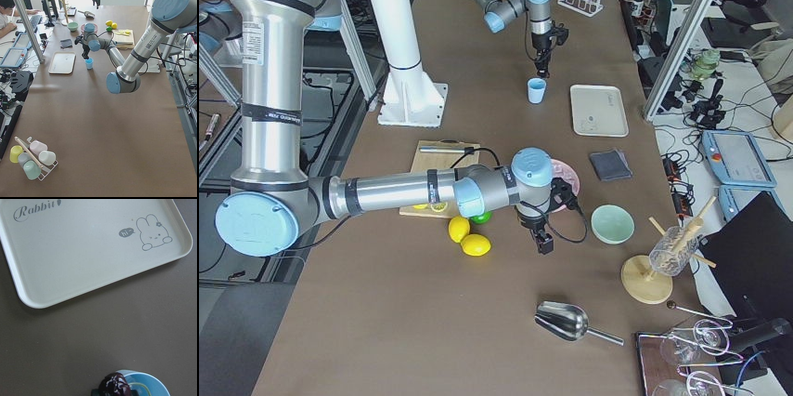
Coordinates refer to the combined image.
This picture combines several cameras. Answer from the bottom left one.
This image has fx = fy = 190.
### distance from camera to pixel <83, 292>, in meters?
0.302 m

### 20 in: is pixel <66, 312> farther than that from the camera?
no

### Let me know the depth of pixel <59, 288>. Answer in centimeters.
30.8 cm

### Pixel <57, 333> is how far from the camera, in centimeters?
29.5 cm

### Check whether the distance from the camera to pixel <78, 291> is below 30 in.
yes

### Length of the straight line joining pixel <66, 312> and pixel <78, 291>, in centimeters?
3.9 cm

